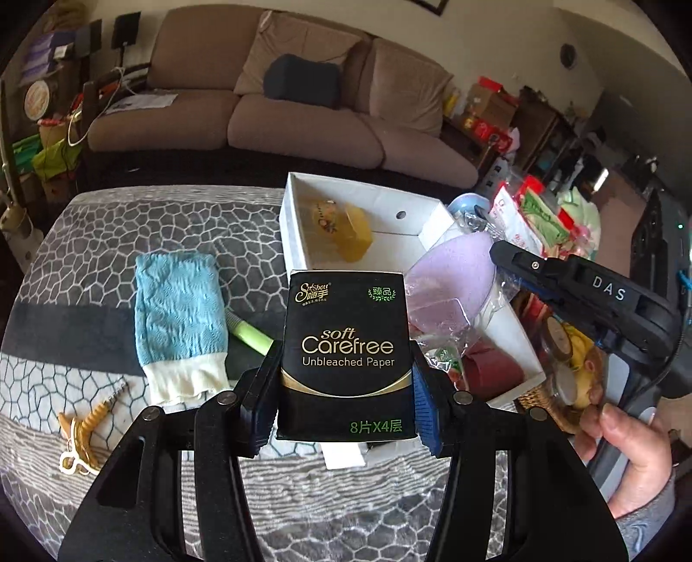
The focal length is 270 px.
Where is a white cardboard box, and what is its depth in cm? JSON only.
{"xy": [400, 241], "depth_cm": 53.5}
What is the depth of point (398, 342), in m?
0.102
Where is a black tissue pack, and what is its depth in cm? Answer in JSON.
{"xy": [347, 387], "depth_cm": 9.2}
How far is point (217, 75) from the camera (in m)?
0.921
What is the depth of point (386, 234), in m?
0.533
